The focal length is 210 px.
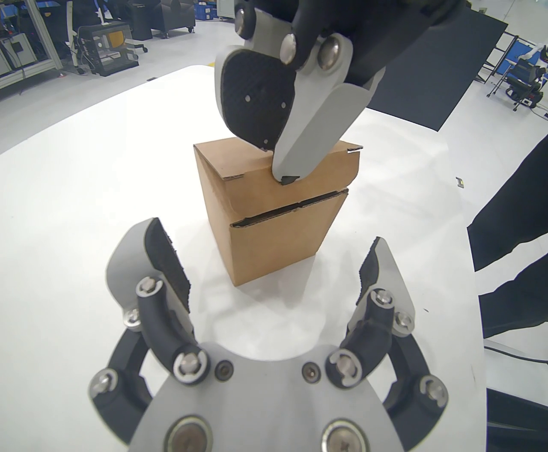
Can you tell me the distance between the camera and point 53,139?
27.5 centimetres

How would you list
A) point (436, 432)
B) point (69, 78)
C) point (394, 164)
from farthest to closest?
point (69, 78) > point (394, 164) > point (436, 432)

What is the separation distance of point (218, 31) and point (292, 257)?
5706 mm

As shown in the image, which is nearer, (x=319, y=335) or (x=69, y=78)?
(x=319, y=335)

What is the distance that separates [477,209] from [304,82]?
76.92 inches

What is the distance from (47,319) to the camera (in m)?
0.141

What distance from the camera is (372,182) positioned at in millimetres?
271

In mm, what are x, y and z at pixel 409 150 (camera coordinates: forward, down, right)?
(333, -132, 238)

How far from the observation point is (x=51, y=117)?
1.546m

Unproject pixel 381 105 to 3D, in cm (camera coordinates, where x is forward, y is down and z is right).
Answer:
(85.0, -53.3, 49.0)

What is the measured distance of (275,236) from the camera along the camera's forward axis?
13.5 cm

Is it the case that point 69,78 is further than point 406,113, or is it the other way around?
point 69,78

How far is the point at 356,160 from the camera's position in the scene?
0.120 meters

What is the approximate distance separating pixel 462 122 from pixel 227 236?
352.0 centimetres

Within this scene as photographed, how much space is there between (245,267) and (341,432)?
0.369ft

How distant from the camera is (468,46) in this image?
1.944 feet

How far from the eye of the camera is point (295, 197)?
11.4cm

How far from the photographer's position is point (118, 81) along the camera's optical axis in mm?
2069

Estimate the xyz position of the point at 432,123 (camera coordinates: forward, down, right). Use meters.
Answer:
(0.819, -0.444, 0.698)

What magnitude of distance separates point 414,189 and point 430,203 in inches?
1.07

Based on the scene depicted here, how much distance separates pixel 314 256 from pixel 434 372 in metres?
0.124

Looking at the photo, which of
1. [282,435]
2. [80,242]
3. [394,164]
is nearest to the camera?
[282,435]

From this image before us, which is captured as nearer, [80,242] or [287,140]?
[287,140]
